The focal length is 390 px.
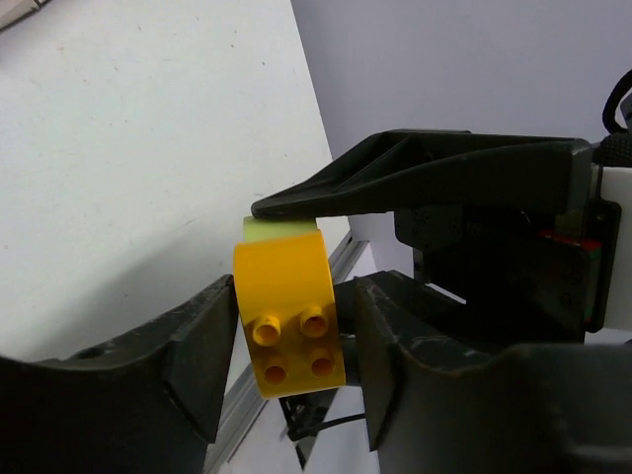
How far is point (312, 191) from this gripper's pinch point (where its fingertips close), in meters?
0.04

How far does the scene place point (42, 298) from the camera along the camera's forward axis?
222mm

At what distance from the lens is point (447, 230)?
0.18 m

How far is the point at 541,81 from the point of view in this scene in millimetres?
537

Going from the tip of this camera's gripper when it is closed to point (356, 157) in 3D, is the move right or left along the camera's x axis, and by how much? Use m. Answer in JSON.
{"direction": "right", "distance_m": 0.029}

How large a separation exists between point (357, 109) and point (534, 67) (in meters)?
0.26

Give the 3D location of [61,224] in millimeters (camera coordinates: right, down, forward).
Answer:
(-152, -10, 236)

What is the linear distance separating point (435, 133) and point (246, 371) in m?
0.30

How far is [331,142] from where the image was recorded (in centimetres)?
67.7

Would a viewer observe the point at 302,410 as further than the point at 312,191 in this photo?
Yes

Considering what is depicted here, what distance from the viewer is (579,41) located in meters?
0.51

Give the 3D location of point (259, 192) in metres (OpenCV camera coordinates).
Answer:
(-0.055, -0.054, 0.432)

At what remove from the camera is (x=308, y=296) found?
0.13 meters

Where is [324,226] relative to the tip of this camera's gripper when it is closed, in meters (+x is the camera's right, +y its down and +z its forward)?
(0.029, -0.038, 0.434)

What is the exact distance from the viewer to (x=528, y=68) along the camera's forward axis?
536 millimetres

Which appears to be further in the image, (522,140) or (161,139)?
(161,139)

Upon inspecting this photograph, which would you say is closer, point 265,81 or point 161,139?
point 161,139

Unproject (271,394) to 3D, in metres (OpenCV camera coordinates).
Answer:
(-0.014, 0.057, 0.144)

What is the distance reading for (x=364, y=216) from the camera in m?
0.72

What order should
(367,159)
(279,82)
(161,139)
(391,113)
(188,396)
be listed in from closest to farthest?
(188,396), (367,159), (161,139), (279,82), (391,113)

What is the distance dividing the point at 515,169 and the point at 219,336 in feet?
0.34

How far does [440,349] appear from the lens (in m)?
0.08

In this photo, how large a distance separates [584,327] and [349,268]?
506 mm

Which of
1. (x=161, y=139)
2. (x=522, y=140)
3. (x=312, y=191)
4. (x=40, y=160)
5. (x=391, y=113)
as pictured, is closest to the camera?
(x=522, y=140)

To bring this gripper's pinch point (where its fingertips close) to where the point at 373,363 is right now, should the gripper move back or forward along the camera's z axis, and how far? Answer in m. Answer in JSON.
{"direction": "back", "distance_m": 0.054}

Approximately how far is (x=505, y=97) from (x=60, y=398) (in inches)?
25.38
